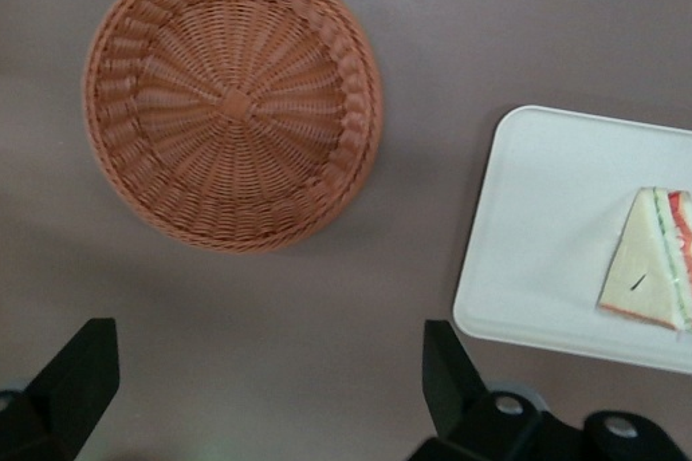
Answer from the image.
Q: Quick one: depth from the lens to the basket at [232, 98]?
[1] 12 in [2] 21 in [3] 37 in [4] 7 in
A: [2]
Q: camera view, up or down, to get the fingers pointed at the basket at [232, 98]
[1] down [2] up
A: [2]
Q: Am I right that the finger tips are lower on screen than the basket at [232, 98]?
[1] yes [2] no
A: [1]
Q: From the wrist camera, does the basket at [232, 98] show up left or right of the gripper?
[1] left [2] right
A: [1]
